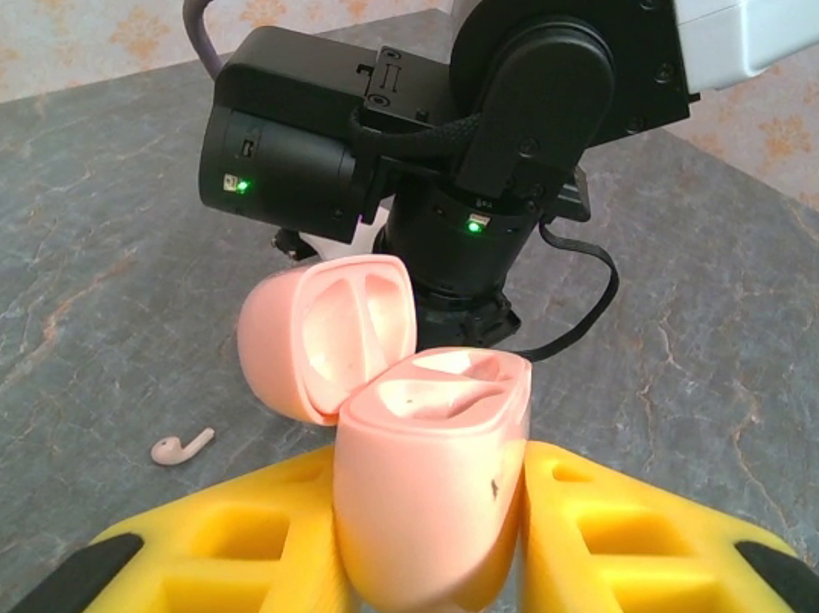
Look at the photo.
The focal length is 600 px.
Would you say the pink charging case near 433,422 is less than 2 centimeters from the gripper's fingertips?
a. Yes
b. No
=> b
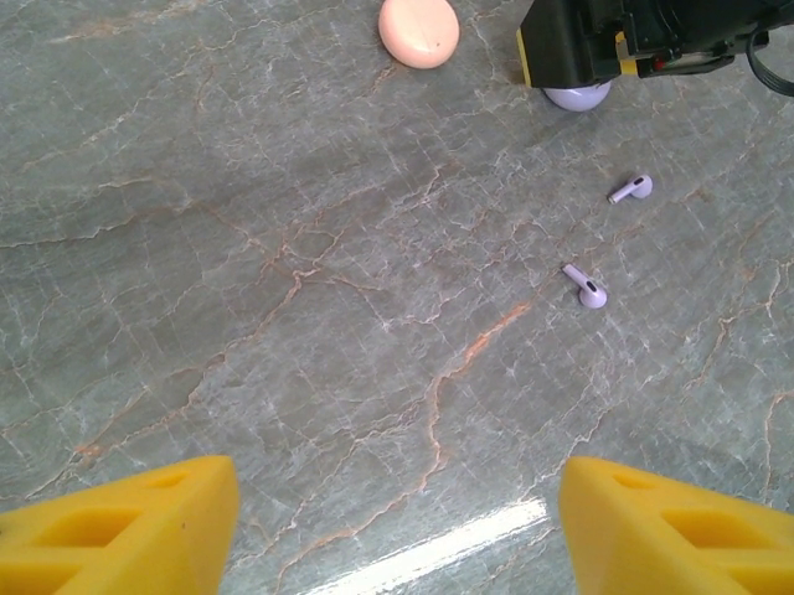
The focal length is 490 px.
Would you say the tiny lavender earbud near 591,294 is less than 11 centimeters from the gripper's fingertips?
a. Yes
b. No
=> b
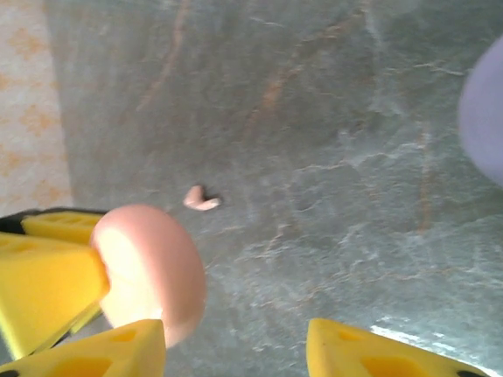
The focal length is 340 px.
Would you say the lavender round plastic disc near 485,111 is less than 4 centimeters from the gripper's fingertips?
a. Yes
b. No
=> b
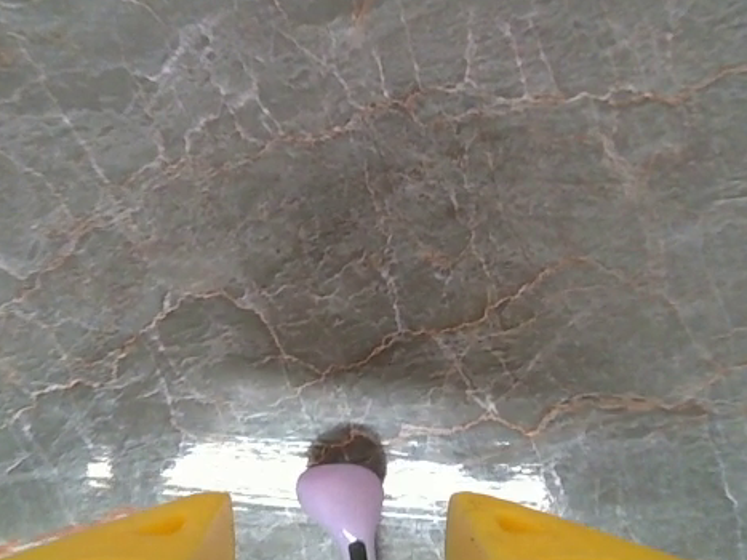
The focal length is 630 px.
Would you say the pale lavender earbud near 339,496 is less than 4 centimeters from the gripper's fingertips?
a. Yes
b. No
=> a
